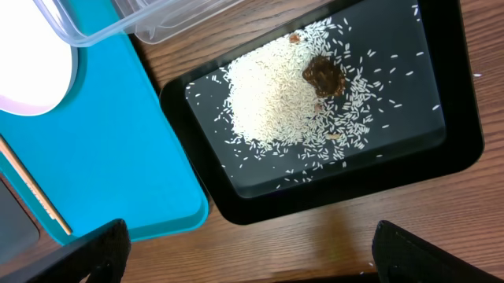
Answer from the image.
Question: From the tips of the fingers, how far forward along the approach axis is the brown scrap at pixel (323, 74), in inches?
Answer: approximately 6.8 inches

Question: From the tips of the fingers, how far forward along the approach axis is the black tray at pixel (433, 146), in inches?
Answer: approximately 6.8 inches

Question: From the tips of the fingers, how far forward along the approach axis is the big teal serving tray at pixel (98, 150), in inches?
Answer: approximately 9.5 inches

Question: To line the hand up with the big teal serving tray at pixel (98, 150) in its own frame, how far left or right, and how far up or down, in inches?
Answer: left by 8.3 inches, down by 3.5 inches

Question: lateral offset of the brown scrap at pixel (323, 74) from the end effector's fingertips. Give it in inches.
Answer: right by 2.7 inches

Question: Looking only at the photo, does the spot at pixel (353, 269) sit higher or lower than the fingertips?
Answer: lower

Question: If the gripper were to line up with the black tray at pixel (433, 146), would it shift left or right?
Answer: right

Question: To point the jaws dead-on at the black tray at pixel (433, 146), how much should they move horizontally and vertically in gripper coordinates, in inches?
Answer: right by 7.6 inches, down by 1.8 inches

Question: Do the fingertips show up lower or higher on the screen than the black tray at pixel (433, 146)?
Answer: lower

